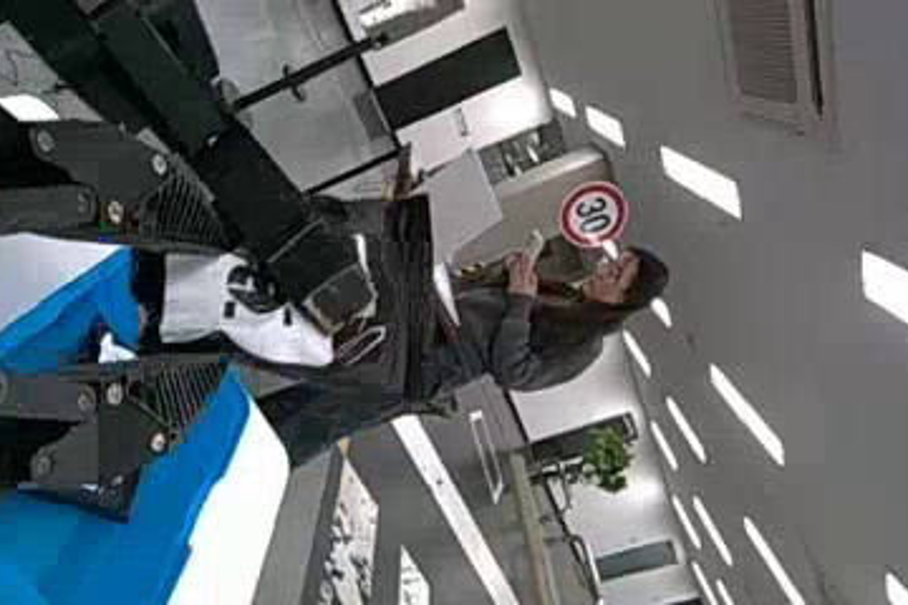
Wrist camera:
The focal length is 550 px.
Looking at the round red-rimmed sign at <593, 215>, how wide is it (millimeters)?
Best guess: 431 millimeters.
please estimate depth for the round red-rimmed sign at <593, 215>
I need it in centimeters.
I'd say 369.0 centimeters.
